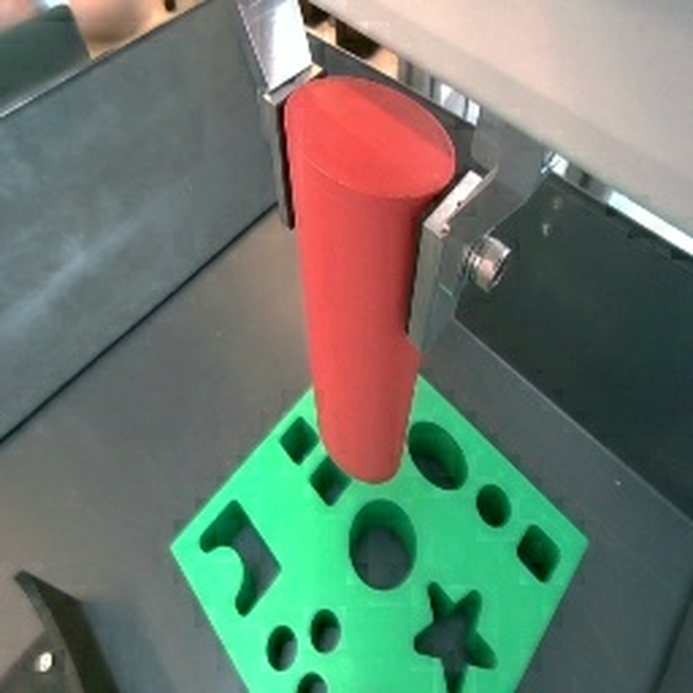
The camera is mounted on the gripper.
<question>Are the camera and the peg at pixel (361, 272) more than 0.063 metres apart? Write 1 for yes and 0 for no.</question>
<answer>1</answer>
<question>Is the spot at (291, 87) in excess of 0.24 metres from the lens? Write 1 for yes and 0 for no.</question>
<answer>0</answer>
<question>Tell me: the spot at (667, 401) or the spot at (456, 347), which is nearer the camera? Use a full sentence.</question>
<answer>Depth-wise, of the spot at (667, 401) and the spot at (456, 347), the nearer is the spot at (667, 401).</answer>
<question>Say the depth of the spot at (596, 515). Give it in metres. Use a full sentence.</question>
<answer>From the viewpoint of this photo, the spot at (596, 515) is 0.38 metres away.</answer>
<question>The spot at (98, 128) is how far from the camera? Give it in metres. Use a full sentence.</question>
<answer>The distance between the camera and the spot at (98, 128) comes out to 0.46 metres.</answer>
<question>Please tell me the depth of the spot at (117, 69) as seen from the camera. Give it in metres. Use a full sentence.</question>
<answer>The spot at (117, 69) appears at a camera distance of 0.46 metres.</answer>
